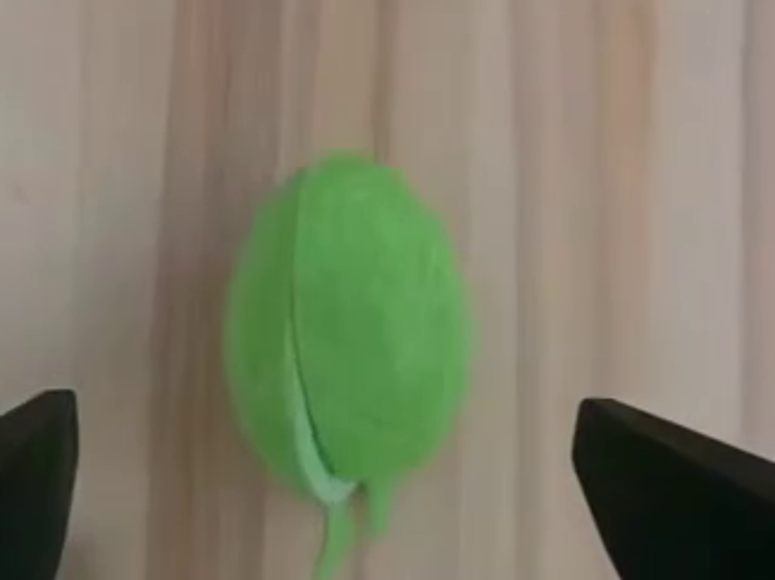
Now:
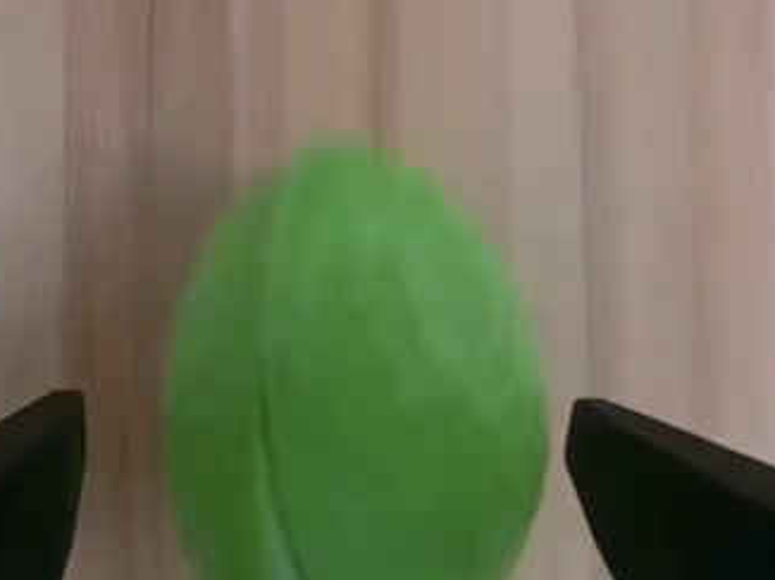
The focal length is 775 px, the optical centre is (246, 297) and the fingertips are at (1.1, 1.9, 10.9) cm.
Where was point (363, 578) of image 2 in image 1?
[353, 432]
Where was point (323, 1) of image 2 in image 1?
[343, 65]
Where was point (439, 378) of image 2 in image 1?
[409, 321]
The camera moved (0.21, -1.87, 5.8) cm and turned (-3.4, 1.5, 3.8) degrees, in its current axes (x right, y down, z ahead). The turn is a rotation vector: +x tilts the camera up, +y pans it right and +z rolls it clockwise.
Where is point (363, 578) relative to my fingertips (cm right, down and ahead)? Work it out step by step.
In image 1: (353, 432)
Lens distortion: small
Corrected for the turn = (353, 432) rotated by (3.4, -1.5, -3.8) degrees = (339, 378)
Shift in y = 378 - 578 = -200 px
Pixels from centre = 378 - 297 = 81 px
Depth = (focal length × move down - pixels from centre × move ahead) / shift = (775 × (-1.87) - 81 × 5.8) / (-200) = (-1449.25 - 469.8) / (-200) = -1919.05 / (-200) = 9.6 cm
Right of the camera = (x - centre x) × depth / focal length = (363 - 246) × 9.6 / 775 = 1.4 cm
Down from the camera = (y - centre y) × depth / focal length = (578 - 297) × 9.6 / 775 = 3.5 cm
From the fingertips = (right, down, depth) - fingertips = (1.4, 3.5, 9.6) - (1.1, 1.9, 10.9) = (0.3, 1.6, -1.3) cm
Between the fingers? maybe
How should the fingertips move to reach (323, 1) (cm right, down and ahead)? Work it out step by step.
In image 1: (343, 65)
Lens distortion: small, but the point shifts too little to triangulate reliably
Depth by eye ≈ 12.1 cm
Right of the camera = (x - centre x) × depth / focal length = (323 - 246) × 12.1 / 775 = 1.2 cm
Down from the camera = (y - centre y) × depth / focal length = (1 - 297) × 12.1 / 775 = -4.6 cm
From the fingertips = (right, down, depth) - fingertips = (1.2, -4.6, 12.1) - (1.1, 1.9, 10.9) = (0.1, -6.5, 1.2) cm
Between the fingers? no
